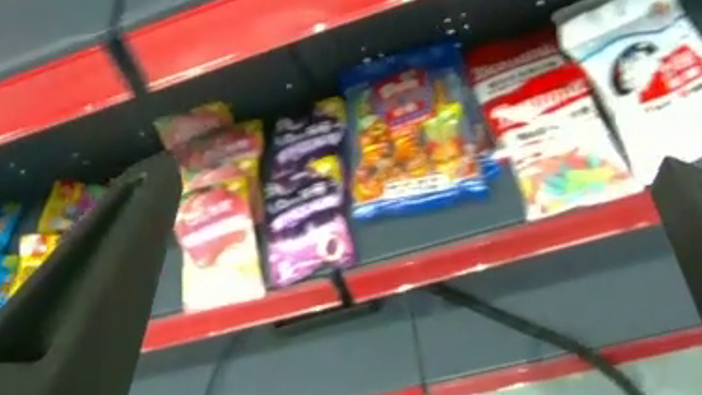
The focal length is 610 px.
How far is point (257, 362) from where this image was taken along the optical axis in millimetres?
1159

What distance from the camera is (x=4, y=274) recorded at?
3.040ft

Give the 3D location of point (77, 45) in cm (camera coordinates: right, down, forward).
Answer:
(-18.4, -10.2, 42.4)

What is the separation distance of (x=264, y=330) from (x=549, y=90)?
71.9 centimetres

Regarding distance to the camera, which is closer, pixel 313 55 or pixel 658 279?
pixel 313 55

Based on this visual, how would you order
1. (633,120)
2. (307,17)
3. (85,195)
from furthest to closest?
(85,195) → (633,120) → (307,17)

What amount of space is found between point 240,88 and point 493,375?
2.022ft

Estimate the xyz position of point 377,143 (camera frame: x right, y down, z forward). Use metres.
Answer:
(0.034, -0.066, 0.777)

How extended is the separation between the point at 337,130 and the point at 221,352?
578 mm

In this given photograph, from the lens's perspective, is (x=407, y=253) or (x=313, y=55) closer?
(x=407, y=253)

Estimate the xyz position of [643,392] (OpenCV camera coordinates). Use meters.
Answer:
(0.491, 0.328, 1.011)

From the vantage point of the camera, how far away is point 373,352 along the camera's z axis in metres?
1.095

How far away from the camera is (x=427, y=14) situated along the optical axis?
2.630ft

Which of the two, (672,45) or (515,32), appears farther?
(515,32)

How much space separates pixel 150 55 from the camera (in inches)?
16.23

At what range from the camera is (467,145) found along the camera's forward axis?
2.414ft

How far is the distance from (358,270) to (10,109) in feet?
1.354

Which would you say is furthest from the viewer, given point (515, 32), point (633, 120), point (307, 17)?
point (515, 32)

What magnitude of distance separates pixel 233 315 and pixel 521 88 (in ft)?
1.498

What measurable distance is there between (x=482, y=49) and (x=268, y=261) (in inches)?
15.77

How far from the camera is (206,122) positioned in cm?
91.8

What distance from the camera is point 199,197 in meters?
0.829

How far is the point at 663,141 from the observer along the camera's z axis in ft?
2.181
